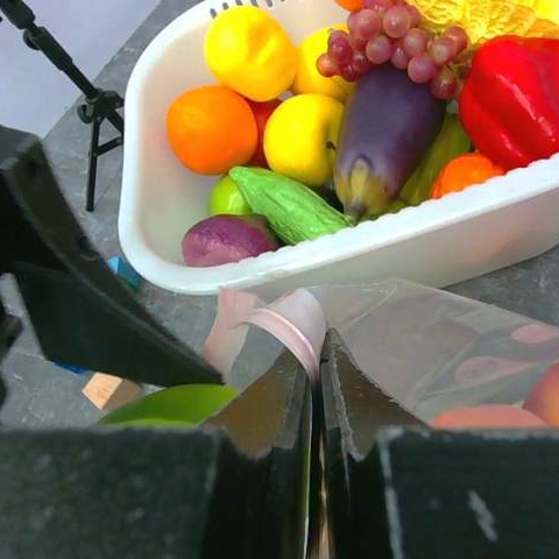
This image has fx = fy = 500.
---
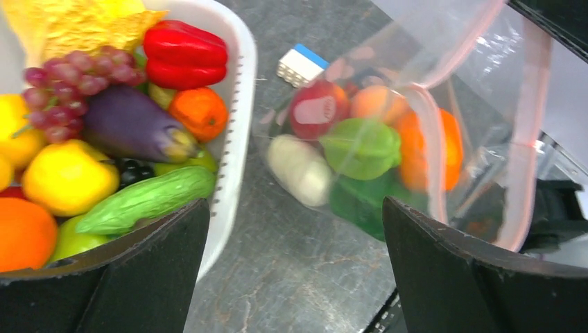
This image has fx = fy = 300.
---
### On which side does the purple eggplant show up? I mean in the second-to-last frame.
right

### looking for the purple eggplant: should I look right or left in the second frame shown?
left

